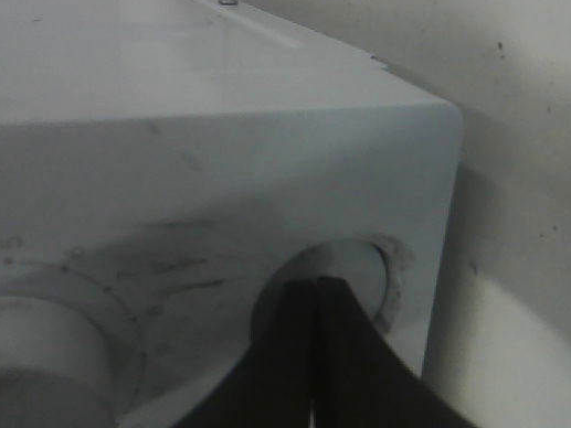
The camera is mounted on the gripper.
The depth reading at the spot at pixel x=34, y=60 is 11.7 cm.
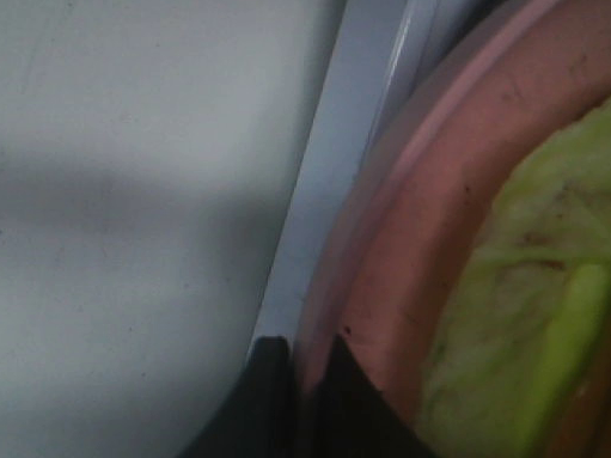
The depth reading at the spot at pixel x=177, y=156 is 17.4 cm.
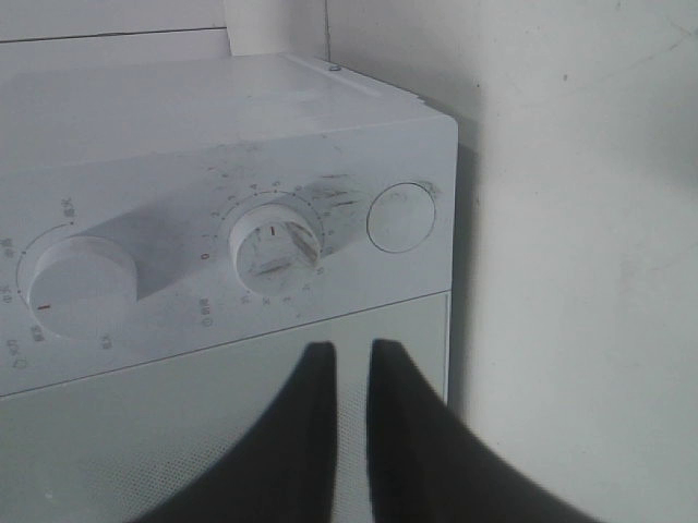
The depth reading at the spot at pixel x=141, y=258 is 22.2 cm.
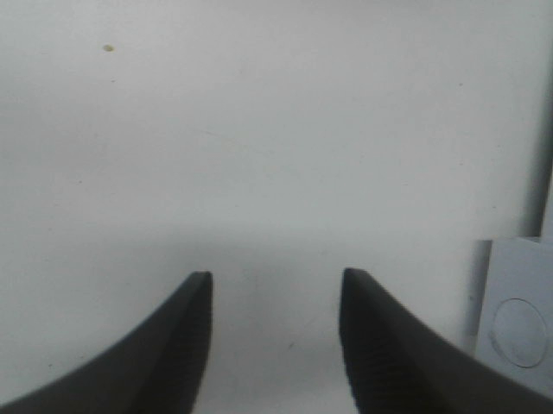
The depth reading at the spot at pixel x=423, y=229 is 26.7 cm.
